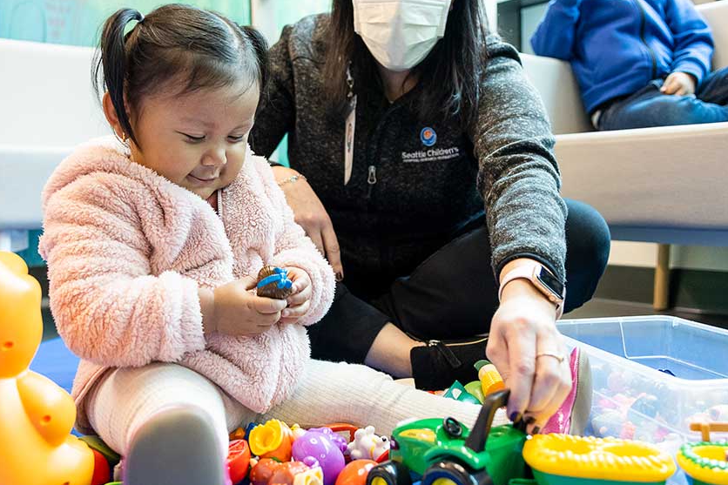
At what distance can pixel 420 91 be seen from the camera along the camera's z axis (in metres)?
1.16

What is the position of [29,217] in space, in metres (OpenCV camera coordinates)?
(-0.81, -0.06, 1.98)

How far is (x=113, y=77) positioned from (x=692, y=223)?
3.71ft

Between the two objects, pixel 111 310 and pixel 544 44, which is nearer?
pixel 111 310

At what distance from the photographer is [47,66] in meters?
2.47

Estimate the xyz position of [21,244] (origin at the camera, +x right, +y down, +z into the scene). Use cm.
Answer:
(-89, 0, 213)

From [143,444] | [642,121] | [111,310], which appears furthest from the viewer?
[642,121]

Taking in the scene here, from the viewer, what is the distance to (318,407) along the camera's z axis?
95 centimetres

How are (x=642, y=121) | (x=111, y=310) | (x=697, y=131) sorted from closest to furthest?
1. (x=111, y=310)
2. (x=697, y=131)
3. (x=642, y=121)

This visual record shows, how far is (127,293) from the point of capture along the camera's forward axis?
774mm

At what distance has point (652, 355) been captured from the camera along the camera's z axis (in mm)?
1226

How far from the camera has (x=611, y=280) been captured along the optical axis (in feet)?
7.95

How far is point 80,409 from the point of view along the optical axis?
0.91 meters

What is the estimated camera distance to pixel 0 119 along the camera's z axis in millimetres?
2396

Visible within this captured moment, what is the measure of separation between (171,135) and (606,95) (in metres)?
1.41

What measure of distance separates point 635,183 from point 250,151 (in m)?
0.88

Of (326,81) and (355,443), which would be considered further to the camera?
(326,81)

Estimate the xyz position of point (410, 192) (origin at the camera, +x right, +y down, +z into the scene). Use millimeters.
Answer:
(67, -72, 1210)

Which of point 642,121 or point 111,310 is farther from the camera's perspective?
point 642,121

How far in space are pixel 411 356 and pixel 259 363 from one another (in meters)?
0.33

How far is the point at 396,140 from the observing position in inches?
46.9

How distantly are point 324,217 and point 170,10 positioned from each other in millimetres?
409

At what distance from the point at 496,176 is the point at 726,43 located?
1.28 metres
